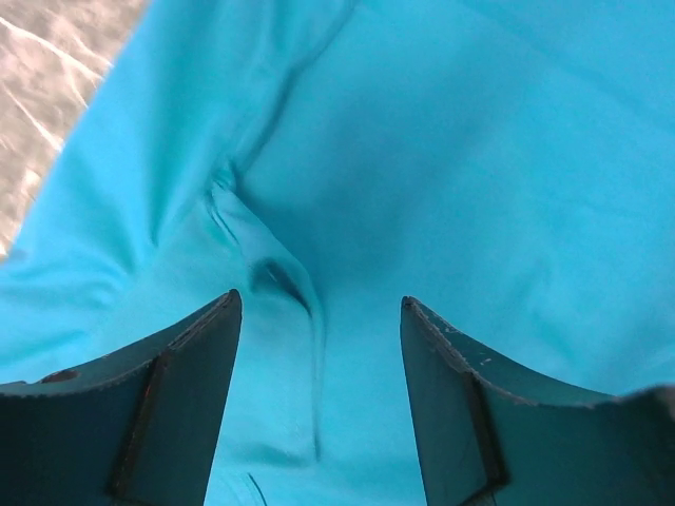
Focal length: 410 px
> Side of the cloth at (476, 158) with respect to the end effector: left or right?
Pretty sure it's right.
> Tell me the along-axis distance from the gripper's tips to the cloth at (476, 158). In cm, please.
About 10 cm.
